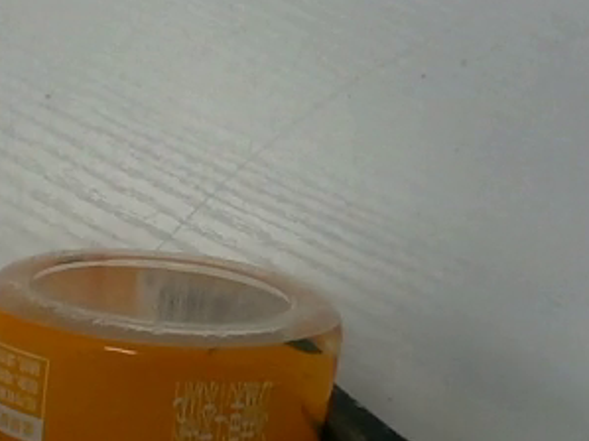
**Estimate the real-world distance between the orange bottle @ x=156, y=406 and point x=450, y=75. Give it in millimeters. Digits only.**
116

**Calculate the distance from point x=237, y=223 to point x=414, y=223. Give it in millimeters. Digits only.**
40

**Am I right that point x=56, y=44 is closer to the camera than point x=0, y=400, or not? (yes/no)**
no

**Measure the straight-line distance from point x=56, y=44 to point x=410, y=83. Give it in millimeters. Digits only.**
83

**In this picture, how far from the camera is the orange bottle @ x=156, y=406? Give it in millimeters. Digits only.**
100

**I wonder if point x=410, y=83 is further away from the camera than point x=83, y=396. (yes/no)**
yes

